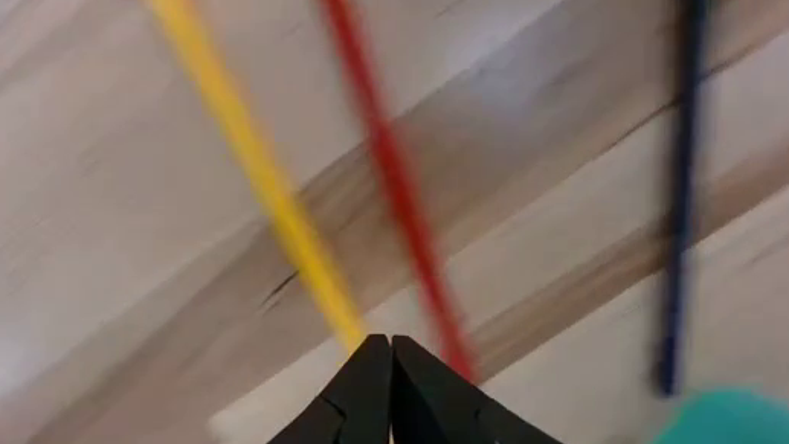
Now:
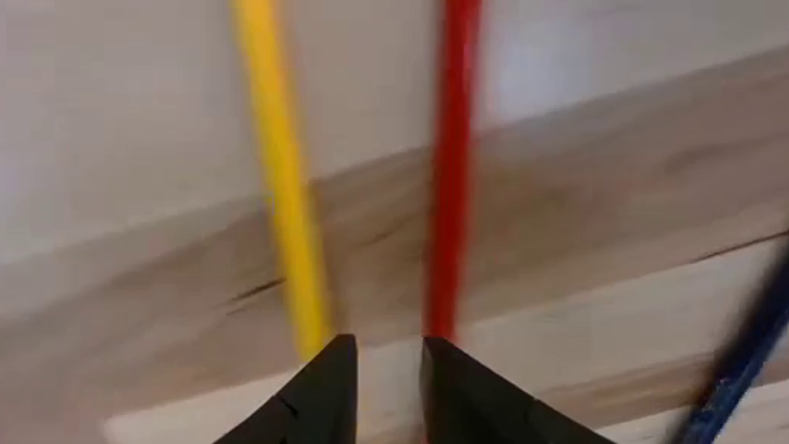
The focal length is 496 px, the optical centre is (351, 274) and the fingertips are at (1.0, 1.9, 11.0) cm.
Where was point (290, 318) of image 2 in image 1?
[313, 297]
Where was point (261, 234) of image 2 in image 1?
[271, 242]
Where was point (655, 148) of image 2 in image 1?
[527, 85]
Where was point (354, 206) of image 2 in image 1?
[329, 200]
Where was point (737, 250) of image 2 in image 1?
[633, 133]
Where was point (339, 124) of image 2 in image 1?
[297, 147]
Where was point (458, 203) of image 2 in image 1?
[400, 173]
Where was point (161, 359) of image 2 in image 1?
[233, 358]
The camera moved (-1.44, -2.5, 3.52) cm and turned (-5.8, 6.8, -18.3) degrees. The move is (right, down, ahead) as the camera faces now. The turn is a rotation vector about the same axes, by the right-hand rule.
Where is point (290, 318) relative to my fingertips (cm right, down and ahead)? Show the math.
Match in image 1: (313, 297)
Lens distortion: small
Without the rotation = (313, 297) rotated by (5.8, -6.8, 18.3) degrees = (256, 225)
Disparity in y = 225 - 318 = -93 px
Pixels from centre = 225 - 274 = -49 px
Depth = (focal length * move down - pixels from centre * move ahead) / disparity = (496 * (-2.5) - (-49) * 3.52) / (-93) = (-1240 - (-172.48)) / (-93) = -1067.52 / (-93) = 11.5 cm
Right of the camera = (x - centre x) * depth / focal length = (290 - 351) * 11.5 / 496 = -1.4 cm
Down from the camera = (y - centre y) * depth / focal length = (318 - 274) * 11.5 / 496 = 1.0 cm
Offset = (right, down, depth) - fingertips = (-1.4, 1.0, 11.5) - (1.0, 1.9, 11.0) = (-2.4, -0.9, 0.5) cm
Between the fingers? maybe
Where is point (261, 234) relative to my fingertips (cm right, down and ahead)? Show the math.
Match in image 1: (271, 242)
Lens distortion: small
Without the rotation = (271, 242) rotated by (5.8, -6.8, 18.3) degrees = (231, 156)
Disparity in y = 156 - 234 = -78 px
Pixels from centre = 156 - 274 = -118 px
Depth = (focal length * move down - pixels from centre * move ahead) / disparity = (496 * (-2.5) - (-118) * 3.52) / (-78) = (-1240 - (-415.36)) / (-78) = -824.64 / (-78) = 10.6 cm
Right of the camera = (x - centre x) * depth / focal length = (261 - 351) * 10.6 / 496 = -1.9 cm
Down from the camera = (y - centre y) * depth / focal length = (234 - 274) * 10.6 / 496 = -0.9 cm
Offset = (right, down, depth) - fingertips = (-1.9, -0.9, 10.6) - (1.0, 1.9, 11.0) = (-2.9, -2.8, -0.4) cm
Between the fingers? no
